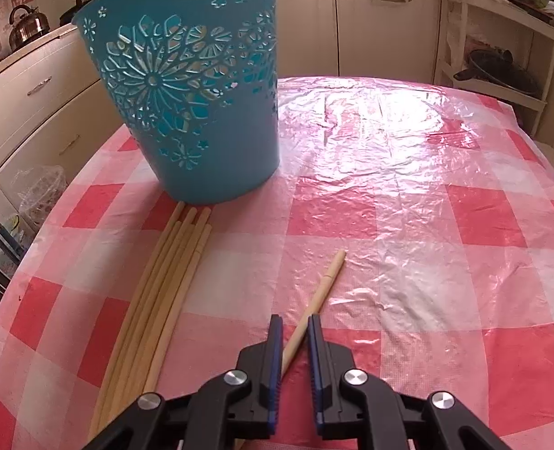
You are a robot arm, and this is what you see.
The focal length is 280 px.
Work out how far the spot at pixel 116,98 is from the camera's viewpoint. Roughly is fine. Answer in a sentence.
The z-distance from the camera to the spot at pixel 116,98 is 14 centimeters.
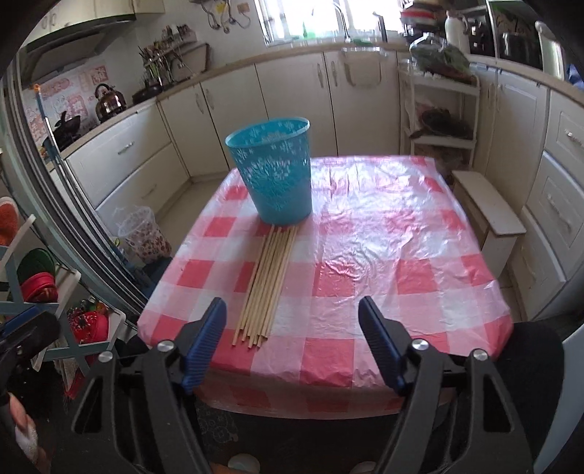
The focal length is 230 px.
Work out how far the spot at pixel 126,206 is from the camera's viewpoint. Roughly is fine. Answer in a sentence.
The z-distance from the camera to the spot at pixel 126,206 is 97 centimeters.
